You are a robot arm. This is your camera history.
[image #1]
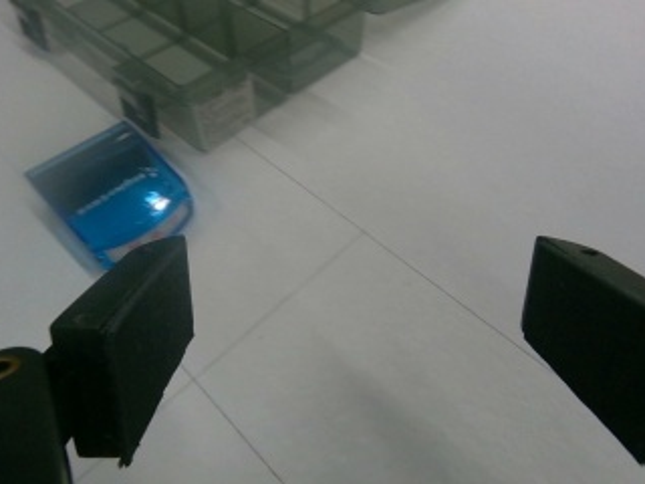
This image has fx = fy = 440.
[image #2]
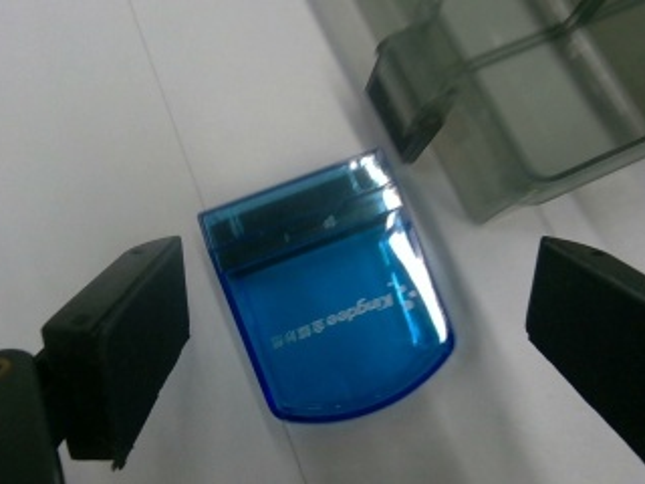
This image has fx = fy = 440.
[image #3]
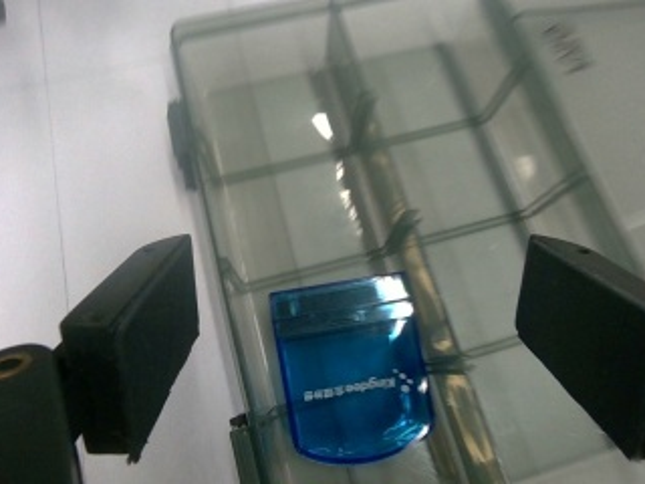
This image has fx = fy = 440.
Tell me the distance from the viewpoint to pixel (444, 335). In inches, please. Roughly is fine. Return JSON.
{"answer_in": 7}
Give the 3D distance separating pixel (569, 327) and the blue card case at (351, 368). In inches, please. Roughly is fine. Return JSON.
{"answer_in": 3}
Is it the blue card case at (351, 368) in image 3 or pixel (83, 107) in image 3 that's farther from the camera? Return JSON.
{"answer": "pixel (83, 107) in image 3"}
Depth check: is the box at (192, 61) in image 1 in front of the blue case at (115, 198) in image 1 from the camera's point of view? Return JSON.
{"answer": false}
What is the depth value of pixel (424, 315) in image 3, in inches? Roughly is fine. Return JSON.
{"answer_in": 7}
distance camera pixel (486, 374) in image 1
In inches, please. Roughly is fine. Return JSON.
{"answer_in": 6}
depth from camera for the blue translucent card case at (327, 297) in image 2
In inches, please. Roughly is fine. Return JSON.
{"answer_in": 4}
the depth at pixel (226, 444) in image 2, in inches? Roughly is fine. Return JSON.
{"answer_in": 5}
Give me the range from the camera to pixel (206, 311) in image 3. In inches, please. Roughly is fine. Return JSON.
{"answer_in": 7}
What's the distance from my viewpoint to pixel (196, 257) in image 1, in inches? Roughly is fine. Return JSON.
{"answer_in": 7}
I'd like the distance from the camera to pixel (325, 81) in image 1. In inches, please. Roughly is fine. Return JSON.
{"answer_in": 10}
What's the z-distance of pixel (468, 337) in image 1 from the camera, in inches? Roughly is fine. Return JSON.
{"answer_in": 7}
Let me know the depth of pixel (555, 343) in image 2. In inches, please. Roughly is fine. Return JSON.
{"answer_in": 4}
